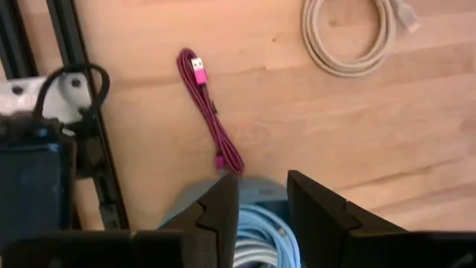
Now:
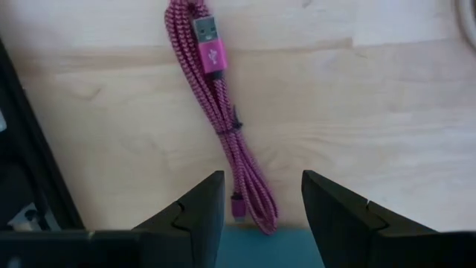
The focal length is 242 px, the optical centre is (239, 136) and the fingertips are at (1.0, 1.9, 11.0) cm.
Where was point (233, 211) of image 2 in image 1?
[216, 164]
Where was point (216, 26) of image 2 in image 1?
[201, 62]
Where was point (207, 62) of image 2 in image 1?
[198, 79]
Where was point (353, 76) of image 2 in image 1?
[270, 84]
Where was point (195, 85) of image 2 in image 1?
[193, 92]
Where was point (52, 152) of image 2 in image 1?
[108, 141]
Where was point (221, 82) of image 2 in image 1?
[205, 89]
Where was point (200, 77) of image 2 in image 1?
[195, 87]
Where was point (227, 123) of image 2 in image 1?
[210, 112]
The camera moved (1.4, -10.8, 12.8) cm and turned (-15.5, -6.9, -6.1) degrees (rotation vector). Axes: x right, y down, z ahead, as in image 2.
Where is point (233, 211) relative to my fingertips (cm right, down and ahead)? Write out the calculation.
In image 1: (216, 164)
Lens distortion: small
Corrected for the turn = (216, 164) rotated by (15.5, 6.9, 6.1) degrees = (246, 97)
Disparity in y = 97 - 211 = -114 px
Pixels from centre = 97 - 136 = -39 px
Depth = (focal length · move down - pixels from centre · move ahead) / disparity = (242 · (-10.8) - (-39) · 12.8) / (-114) = (-2613.6 - (-499.2)) / (-114) = -2114.4 / (-114) = 18.5 cm
Right of the camera = (x - centre x) · depth / focal length = (233 - 239) · 18.5 / 242 = -0.5 cm
Down from the camera = (y - centre y) · depth / focal length = (211 - 136) · 18.5 / 242 = 5.7 cm
From the fingertips = (right, down, depth) - fingertips = (-0.5, 5.7, 18.5) - (1.0, 1.9, 11.0) = (-1.5, 3.8, 7.5) cm
Between the fingers? no
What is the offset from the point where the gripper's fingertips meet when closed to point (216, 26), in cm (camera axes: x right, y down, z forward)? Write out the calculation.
In image 1: (201, 62)
Lens distortion: small
Corrected for the turn = (201, 62) rotated by (15.5, 6.9, 6.1) degrees = (240, -20)
Disparity in y = -20 - 26 = -46 px
Pixels from centre = -20 - 136 = -156 px
Depth = (focal length · move down - pixels from centre · move ahead) / disparity = (242 · (-10.8) - (-156) · 12.8) / (-46) = (-2613.6 - (-1996.8)) / (-46) = -616.8 / (-46) = 13.4 cm
Right of the camera = (x - centre x) · depth / focal length = (216 - 239) · 13.4 / 242 = -1.3 cm
Down from the camera = (y - centre y) · depth / focal length = (26 - 136) · 13.4 / 242 = -6.1 cm
From the fingertips = (right, down, depth) - fingertips = (-1.3, -6.1, 13.4) - (1.0, 1.9, 11.0) = (-2.3, -8.0, 2.4) cm
Between the fingers? no
